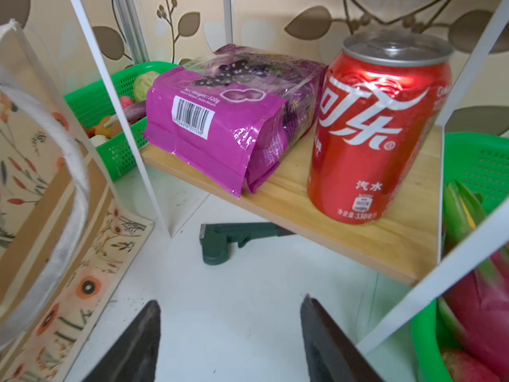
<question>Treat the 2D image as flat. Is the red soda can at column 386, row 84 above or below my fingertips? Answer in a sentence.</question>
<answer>The red soda can at column 386, row 84 appears above the fingertips in the 2D image.</answer>
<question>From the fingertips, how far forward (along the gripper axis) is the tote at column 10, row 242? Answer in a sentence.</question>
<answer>The fingertips would come level with the tote at column 10, row 242 after a forward move of 9.6 cm.</answer>
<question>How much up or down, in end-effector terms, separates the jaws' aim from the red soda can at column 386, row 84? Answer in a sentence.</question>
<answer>To bring the jaws onto the red soda can at column 386, row 84 vertically in the wrist view, the gripper should travel 7.1 cm up.</answer>
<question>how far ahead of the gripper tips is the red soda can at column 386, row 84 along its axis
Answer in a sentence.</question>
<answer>Looking down the gripper's axis, the fingertips are behind the red soda can at column 386, row 84 by 6.5 cm.</answer>
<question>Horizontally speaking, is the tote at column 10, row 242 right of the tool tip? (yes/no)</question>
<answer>no</answer>
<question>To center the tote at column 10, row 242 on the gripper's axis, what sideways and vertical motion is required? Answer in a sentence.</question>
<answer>Aligning the claw with the tote at column 10, row 242 in the gripper's frame takes 18.2 cm left and 4.9 cm down.</answer>
